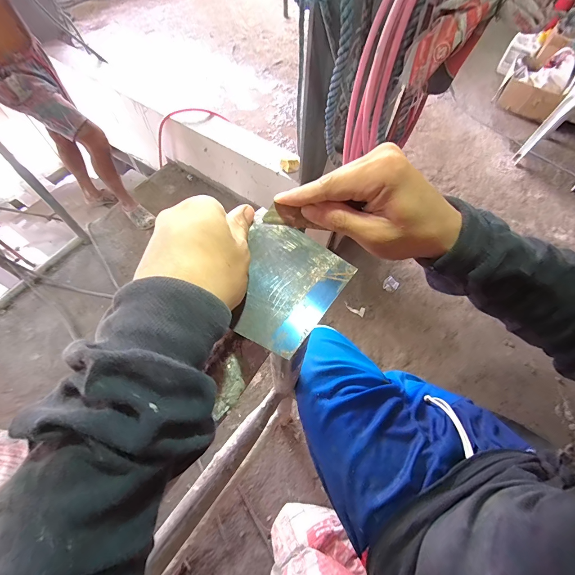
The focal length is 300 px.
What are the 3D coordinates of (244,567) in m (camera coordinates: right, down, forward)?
(-0.148, 0.966, 1.030)

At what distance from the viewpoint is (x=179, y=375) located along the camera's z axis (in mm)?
132

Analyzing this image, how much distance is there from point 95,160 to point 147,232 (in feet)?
1.371

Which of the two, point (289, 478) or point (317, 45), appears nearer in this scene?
point (317, 45)

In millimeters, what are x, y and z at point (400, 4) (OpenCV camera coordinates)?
(226, -569, 600)

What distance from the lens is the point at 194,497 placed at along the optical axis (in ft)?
1.687

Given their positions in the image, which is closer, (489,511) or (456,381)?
(489,511)

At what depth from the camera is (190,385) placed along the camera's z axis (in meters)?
0.136

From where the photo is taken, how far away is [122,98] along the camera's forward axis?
1670 millimetres

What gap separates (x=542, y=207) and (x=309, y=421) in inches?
81.42

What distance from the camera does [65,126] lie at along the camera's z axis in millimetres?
1261

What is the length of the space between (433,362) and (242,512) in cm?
99.4

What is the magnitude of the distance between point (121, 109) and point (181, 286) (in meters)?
2.273

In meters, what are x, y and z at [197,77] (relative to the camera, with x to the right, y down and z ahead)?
(-0.657, -1.539, 2.185)

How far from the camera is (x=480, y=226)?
223 millimetres

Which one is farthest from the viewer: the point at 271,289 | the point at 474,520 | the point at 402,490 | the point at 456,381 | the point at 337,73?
the point at 456,381

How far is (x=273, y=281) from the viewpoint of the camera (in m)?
0.209

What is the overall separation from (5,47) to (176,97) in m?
0.969

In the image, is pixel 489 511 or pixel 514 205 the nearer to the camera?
pixel 489 511

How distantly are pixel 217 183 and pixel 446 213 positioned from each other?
1778 millimetres

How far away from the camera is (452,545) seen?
0.289 meters

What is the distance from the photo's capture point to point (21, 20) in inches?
45.07

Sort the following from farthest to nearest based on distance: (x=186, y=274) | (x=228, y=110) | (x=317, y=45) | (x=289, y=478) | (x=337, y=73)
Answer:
(x=228, y=110) > (x=289, y=478) > (x=317, y=45) > (x=337, y=73) > (x=186, y=274)
